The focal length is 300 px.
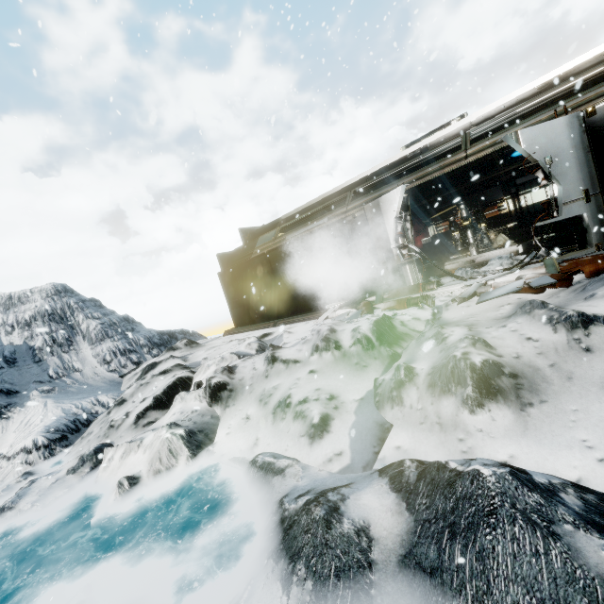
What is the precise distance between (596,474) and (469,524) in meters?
1.35

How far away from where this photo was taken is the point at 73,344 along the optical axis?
41.2ft

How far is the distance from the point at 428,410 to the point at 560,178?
18.0ft

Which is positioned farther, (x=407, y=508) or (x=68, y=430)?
(x=68, y=430)

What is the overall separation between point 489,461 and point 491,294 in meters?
4.29

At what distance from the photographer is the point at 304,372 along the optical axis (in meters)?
5.69

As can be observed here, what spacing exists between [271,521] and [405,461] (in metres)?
1.59

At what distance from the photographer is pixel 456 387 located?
12.0 feet

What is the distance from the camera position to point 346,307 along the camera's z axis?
30.3 ft

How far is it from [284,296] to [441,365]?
844cm

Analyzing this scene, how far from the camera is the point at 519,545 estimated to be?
6.32 feet

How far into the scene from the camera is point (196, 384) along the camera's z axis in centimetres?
703

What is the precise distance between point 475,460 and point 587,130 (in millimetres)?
6963

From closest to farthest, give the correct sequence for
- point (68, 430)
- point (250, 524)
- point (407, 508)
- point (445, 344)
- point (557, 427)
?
point (407, 508) → point (557, 427) → point (250, 524) → point (445, 344) → point (68, 430)

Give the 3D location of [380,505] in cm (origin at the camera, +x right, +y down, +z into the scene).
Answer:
(72, 187, 277)

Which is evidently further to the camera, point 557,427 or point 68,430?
point 68,430

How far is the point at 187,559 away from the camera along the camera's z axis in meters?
3.38

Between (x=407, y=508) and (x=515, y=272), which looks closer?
(x=407, y=508)

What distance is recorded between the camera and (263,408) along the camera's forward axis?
17.8 feet

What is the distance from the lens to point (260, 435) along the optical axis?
4.86 meters

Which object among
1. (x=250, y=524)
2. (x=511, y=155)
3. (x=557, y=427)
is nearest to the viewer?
(x=557, y=427)

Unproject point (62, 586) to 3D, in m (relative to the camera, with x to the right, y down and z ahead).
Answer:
(-2.77, 3.29, 3.49)

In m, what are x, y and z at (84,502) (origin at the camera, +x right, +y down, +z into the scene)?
(-3.75, 3.46, 5.20)
